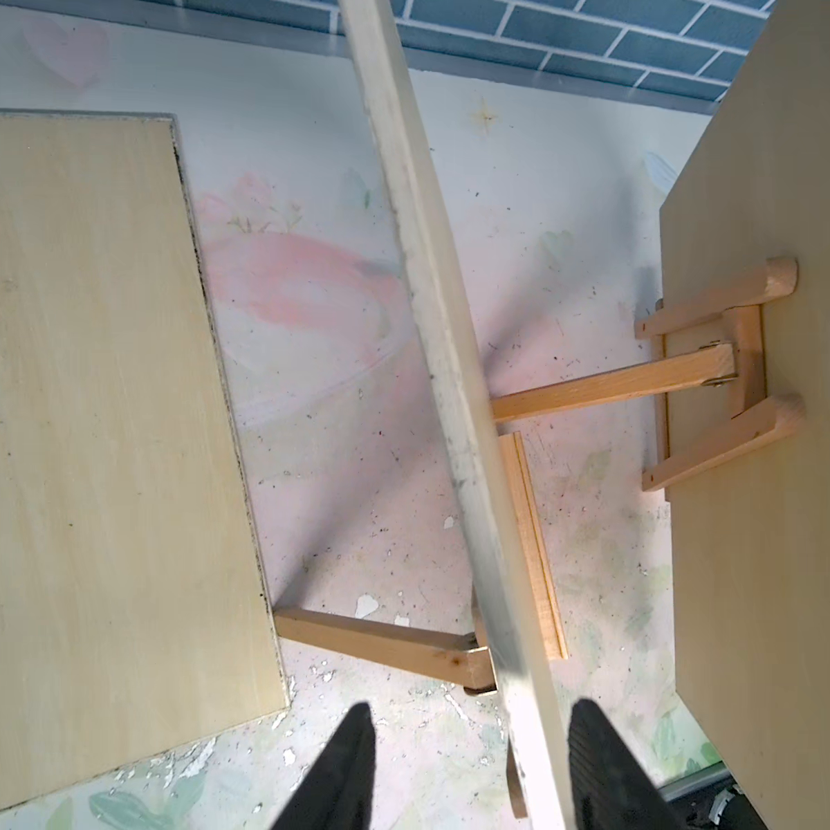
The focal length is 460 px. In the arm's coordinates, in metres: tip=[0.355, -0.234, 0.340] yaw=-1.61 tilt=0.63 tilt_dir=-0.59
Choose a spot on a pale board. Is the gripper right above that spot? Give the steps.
Pale board: at (47, 618)
Where the gripper would land: (337, 526)
Gap right in the picture ≈ -0.199 m
Gap up in the picture ≈ -0.051 m
Picture right, in the arm's axes = (cos(yaw), sin(yaw)) = (cos(-1.61), sin(-1.61)) = (-0.039, -0.999)
Picture up, in the arm's axes = (-sin(yaw), cos(yaw)) = (0.999, -0.039)
Move = gap right * picture right + gap up * picture up = -0.199 * (-0.039, -0.999) + (-0.051) * (0.999, -0.039) = (-0.043, 0.201) m
New position = tip + move = (0.355, -0.234) + (-0.043, 0.201) = (0.312, -0.033) m
Distance to move = sqrt((-0.043)^2 + 0.201^2) = 0.206 m
Lined up (within 0.02 m)? 0.206 >= 0.02, so no
